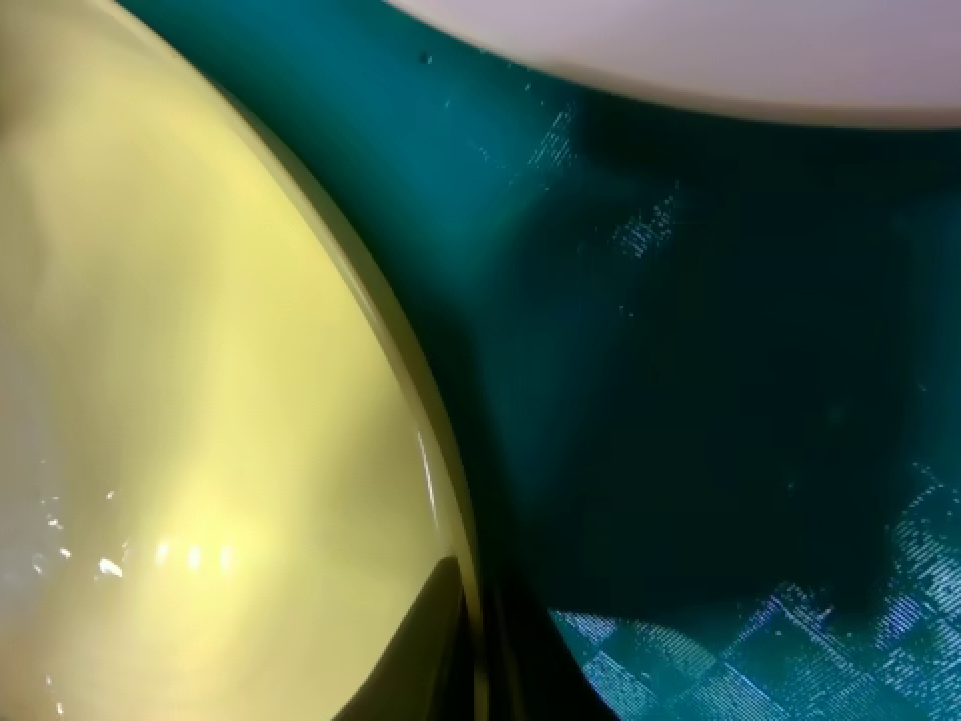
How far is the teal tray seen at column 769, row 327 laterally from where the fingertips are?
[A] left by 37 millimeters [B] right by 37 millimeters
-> B
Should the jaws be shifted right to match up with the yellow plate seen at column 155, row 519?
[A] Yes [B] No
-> B
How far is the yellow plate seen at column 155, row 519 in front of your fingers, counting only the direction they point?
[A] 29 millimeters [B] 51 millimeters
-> A
